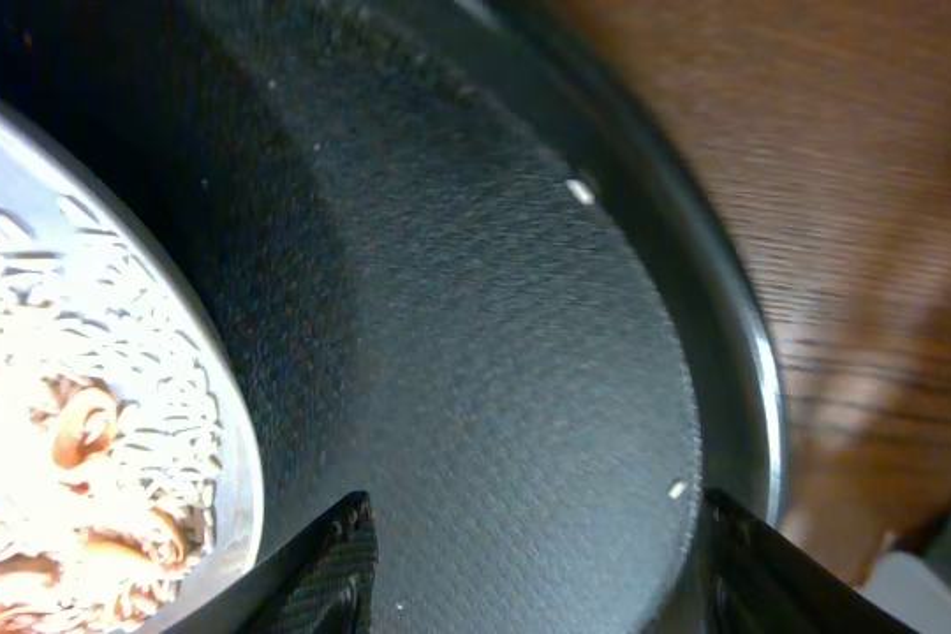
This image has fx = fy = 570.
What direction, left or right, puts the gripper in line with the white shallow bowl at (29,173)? Left.
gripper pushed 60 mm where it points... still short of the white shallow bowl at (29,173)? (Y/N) N.
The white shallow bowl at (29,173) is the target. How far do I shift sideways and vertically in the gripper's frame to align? Left: 85 mm and up: 52 mm.
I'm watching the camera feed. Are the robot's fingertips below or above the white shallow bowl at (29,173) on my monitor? Below.
